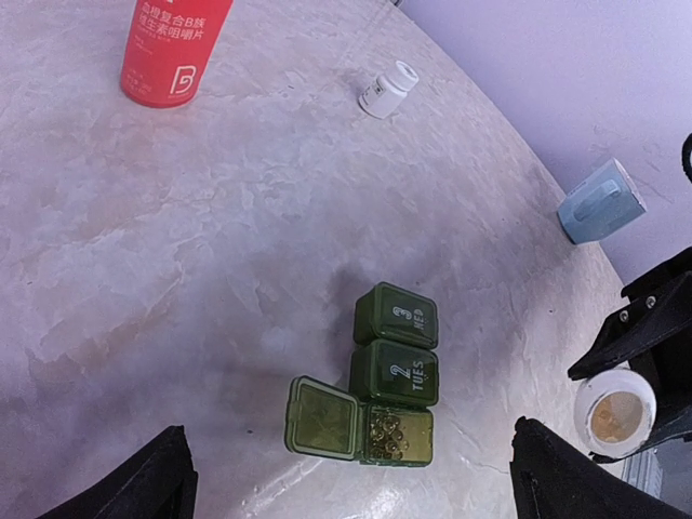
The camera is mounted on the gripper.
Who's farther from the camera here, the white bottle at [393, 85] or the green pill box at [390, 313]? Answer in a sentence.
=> The white bottle is deeper.
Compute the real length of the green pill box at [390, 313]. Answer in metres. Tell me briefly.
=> Looks like 0.043 m.
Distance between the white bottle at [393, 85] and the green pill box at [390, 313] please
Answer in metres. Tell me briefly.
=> Somewhere around 0.204 m.
